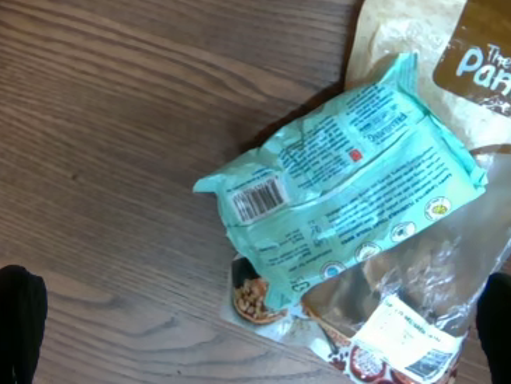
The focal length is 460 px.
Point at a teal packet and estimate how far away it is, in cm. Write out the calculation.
Location: (361, 173)
Edges: (238, 250), (441, 124)
Span in the image = sqrt((441 - 238)**2 + (250 - 124)**2) = 239 px
Real span ~ 11.5 cm
Depth = focal length * real span / span in the image = 460 * 11.5 / 239 = 22.1 cm
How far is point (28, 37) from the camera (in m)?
0.269
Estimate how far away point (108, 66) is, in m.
0.266
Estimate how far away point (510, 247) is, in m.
0.209
